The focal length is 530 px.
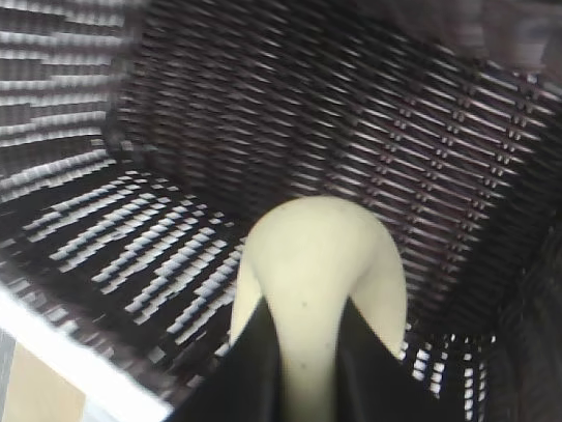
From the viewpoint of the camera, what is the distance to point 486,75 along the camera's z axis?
208 millimetres

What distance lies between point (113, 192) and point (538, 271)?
198 millimetres

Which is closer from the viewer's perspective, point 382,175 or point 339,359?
point 339,359

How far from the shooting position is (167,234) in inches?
10.15

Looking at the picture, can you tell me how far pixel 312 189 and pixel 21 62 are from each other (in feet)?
0.465

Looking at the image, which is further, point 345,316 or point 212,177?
point 212,177

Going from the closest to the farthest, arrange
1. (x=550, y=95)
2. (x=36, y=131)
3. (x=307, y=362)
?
(x=307, y=362) < (x=550, y=95) < (x=36, y=131)

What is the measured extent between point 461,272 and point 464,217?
25mm

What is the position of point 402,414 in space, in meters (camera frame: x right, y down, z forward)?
(0.016, 0.027, 0.072)

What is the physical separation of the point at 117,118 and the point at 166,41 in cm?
4.9

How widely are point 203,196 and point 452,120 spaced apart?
0.410 ft

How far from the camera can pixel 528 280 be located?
8.56 inches

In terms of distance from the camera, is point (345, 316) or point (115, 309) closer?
point (345, 316)

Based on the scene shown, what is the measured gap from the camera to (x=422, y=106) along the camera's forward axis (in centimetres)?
21.9

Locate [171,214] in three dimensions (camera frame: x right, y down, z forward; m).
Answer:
(-0.055, 0.001, 0.266)

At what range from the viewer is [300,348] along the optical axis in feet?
0.292

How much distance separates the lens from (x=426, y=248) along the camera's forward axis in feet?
0.763

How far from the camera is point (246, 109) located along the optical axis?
0.814 ft

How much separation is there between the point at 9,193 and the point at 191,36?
11.1 centimetres

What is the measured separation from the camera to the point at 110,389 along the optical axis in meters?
0.197

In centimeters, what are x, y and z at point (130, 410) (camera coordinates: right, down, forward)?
(-5.4, 7.1, 19.5)

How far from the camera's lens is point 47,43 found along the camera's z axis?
0.242 meters

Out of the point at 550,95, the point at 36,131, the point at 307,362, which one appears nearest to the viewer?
the point at 307,362
